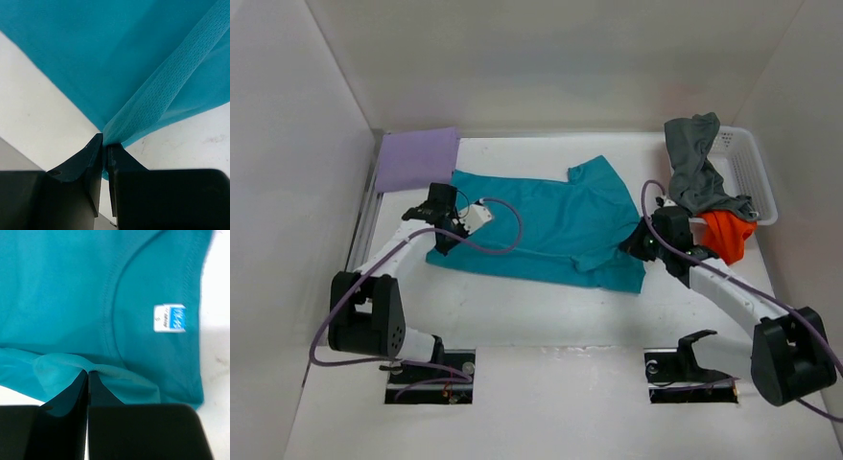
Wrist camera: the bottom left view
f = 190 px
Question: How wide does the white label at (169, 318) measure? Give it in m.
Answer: 0.028m

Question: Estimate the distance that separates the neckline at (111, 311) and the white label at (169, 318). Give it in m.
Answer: 0.062m

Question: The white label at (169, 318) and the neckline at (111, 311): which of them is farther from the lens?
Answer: the neckline

